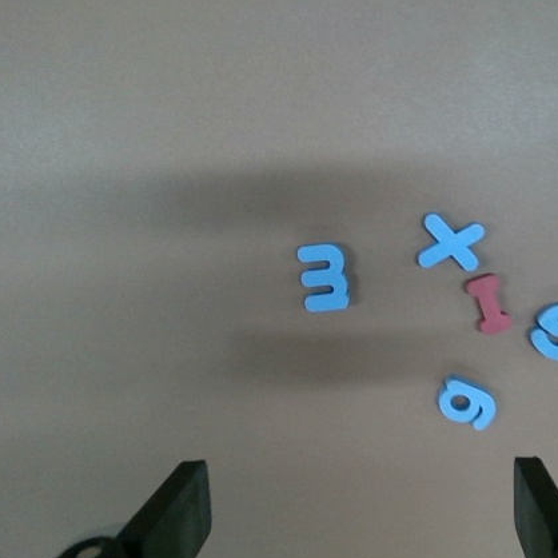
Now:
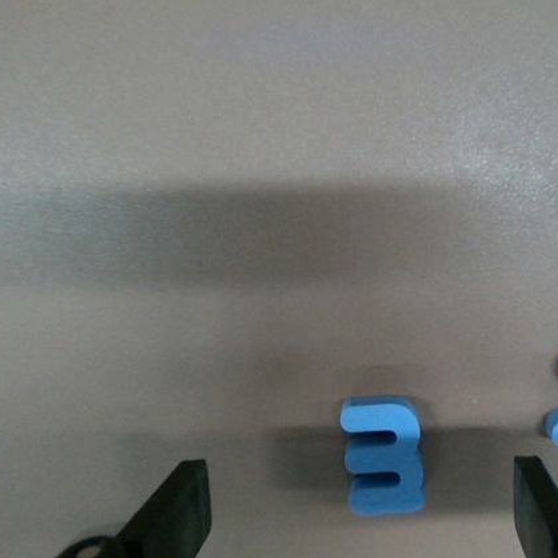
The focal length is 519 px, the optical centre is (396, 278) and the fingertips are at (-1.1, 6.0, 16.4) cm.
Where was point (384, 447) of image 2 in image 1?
[323, 270]
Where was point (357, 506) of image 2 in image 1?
[309, 307]
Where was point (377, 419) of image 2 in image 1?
[318, 254]
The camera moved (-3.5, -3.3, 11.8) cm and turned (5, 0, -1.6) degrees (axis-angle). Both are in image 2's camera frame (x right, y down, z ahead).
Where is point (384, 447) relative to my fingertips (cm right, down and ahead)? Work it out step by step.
Match in image 1: (323, 270)
Lens distortion: small
Without the rotation = (323, 270) rotated by (-5, 0, 1.6) degrees = (322, 313)
Shift in y = 313 - 447 = -134 px
Pixels from centre = 313 - 278 = 35 px
Depth = (focal length × move down - pixels from centre × move ahead) / shift = (519 × (-3.3) - 35 × 11.8) / (-134) = (-1712.7 - 413) / (-134) = -2125.7 / (-134) = 15.9 cm
Right of the camera = (x - centre x) × depth / focal length = (384 - 396) × 15.9 / 519 = -0.4 cm
Down from the camera = (y - centre y) × depth / focal length = (447 - 278) × 15.9 / 519 = 5.2 cm
Offset = (right, down, depth) - fingertips = (-0.4, 5.2, 15.9) - (-1.1, 6.0, 16.4) = (0.7, -0.8, -0.5) cm
Would closing now pinch that exact spot? yes
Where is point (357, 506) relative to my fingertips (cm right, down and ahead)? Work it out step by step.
Match in image 1: (309, 307)
Lens distortion: small
Without the rotation = (309, 307) rotated by (-5, 0, 1.6) degrees = (307, 350)
Shift in y = 350 - 506 = -156 px
Pixels from centre = 350 - 278 = 72 px
Depth = (focal length × move down - pixels from centre × move ahead) / shift = (519 × (-3.3) - 72 × 11.8) / (-156) = (-1712.7 - 849.6) / (-156) = -2562.3 / (-156) = 16.4 cm
Right of the camera = (x - centre x) × depth / focal length = (357 - 396) × 16.4 / 519 = -1.2 cm
Down from the camera = (y - centre y) × depth / focal length = (506 - 278) × 16.4 / 519 = 7.2 cm
Offset = (right, down, depth) - fingertips = (-1.2, 7.2, 16.4) - (-1.1, 6.0, 16.4) = (-0.1, 1.2, 0.0) cm
Would closing now pinch that exact spot? maybe
